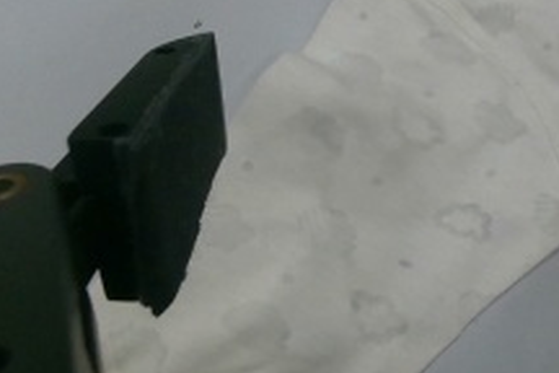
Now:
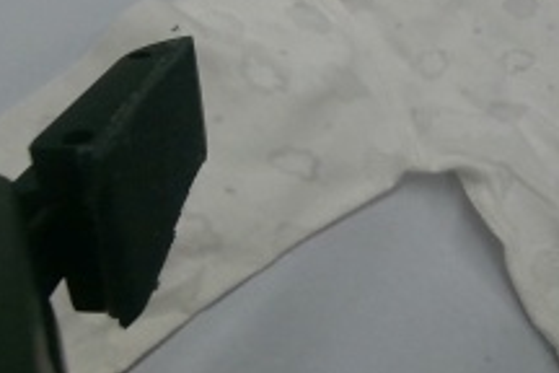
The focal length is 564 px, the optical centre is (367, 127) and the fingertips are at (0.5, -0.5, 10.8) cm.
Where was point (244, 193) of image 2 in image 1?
[420, 264]
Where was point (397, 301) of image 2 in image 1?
out of view
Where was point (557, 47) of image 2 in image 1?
out of view
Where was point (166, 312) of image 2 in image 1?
out of view
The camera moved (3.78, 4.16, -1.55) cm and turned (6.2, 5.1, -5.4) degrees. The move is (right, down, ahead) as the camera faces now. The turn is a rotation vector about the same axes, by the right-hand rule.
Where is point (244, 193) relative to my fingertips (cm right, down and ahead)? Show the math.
In image 1: (420, 264)
Lens distortion: small
With the camera's turn undone = (420, 264) rotated by (-6.2, -5.1, 5.4) degrees = (354, 332)
Parallax in y = 332 - 193 = 139 px
Pixels from centre = 332 - 127 = 205 px
Depth = (focal length * move down - pixels from centre * move ahead) / parallax = (564 * 4.16 - 205 * (-1.55)) / 139 = (2346.24 - (-317.75)) / 139 = 2663.99 / 139 = 19.2 cm
Right of the camera = (x - centre x) * depth / focal length = (244 - 367) * 19.2 / 564 = -4.2 cm
Down from the camera = (y - centre y) * depth / focal length = (193 - 127) * 19.2 / 564 = 2.2 cm
From the fingertips = (right, down, depth) - fingertips = (-4.2, 2.2, 19.2) - (0.5, -0.5, 10.8) = (-4.7, 2.7, 8.4) cm
Between the fingers? no
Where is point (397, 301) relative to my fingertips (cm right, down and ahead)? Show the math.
In image 1: out of view, so can't triangulate
Depth by eye ~ 18.6 cm
Right of the camera = (x - centre x) * depth / focal length = (397 - 367) * 18.6 / 564 = 1.0 cm
Down from the camera = (y - centre y) * depth / focal length = (301 - 127) * 18.6 / 564 = 5.7 cm
From the fingertips = (right, down, depth) - fingertips = (1.0, 5.7, 18.6) - (0.5, -0.5, 10.8) = (0.5, 6.2, 7.8) cm
Between the fingers? no
